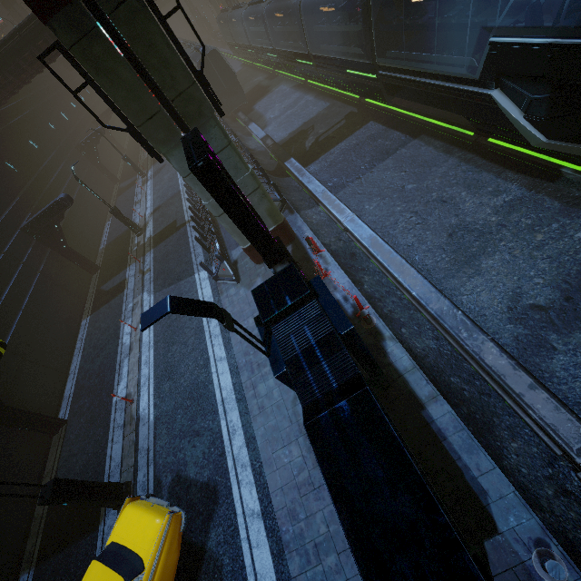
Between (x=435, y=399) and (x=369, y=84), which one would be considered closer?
(x=435, y=399)

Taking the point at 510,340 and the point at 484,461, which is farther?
the point at 510,340

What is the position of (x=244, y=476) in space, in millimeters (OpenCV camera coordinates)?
(-1276, 5167, 8086)

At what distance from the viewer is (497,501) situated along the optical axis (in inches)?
219

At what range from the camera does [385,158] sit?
49.1ft

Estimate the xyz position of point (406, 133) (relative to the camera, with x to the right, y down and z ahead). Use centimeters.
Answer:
(609, -825, 1530)

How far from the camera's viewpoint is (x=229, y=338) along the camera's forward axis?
11367 millimetres

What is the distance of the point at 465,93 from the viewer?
34.0 feet

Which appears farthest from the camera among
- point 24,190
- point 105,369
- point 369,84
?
point 24,190

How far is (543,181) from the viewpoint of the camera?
1011cm

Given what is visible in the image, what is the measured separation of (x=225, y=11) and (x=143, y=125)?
140 ft

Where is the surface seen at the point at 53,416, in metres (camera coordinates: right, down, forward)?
(-11.18, 5.92, 13.68)

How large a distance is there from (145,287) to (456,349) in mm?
15760

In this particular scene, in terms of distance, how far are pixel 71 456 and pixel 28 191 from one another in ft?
63.1

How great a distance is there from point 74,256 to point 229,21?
35001 mm

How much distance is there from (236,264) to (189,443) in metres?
7.66

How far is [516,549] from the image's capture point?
5.14 meters

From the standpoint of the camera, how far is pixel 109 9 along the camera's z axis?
680 centimetres

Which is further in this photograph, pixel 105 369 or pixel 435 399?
pixel 105 369

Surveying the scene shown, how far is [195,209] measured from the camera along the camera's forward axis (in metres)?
18.6

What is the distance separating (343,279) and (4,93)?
29287 millimetres

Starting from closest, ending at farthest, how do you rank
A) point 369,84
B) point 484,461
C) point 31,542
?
point 484,461
point 31,542
point 369,84

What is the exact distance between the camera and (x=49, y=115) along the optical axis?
30500 mm
